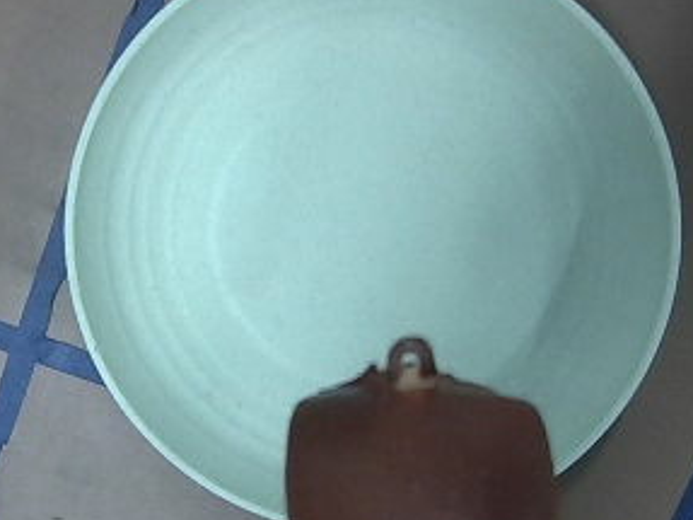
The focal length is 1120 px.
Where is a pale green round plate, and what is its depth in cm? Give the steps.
Location: (370, 139)
Edge pixels: (69, 267), (670, 159)
Size in the image = √((670 − 69)² + (267 − 159)²) = 611 px
Physical size ≈ 19.8 cm
Depth = focal length × physical size / size in the image = 1120 × 19.8 / 611 = 36.3 cm
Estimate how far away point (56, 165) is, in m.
0.389
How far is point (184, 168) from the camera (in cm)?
38.2
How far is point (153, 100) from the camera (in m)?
0.372
